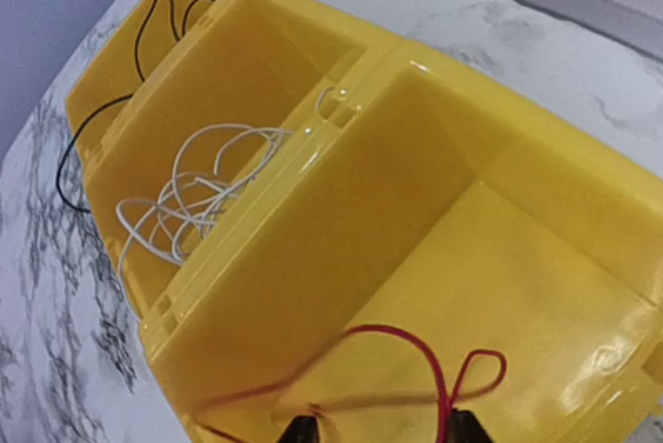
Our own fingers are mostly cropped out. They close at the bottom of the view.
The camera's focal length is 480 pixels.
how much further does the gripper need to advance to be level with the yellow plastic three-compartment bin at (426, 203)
approx. 10.7 centimeters
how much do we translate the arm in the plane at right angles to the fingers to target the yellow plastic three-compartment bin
1.8 centimeters to the right, 0.1 centimeters up
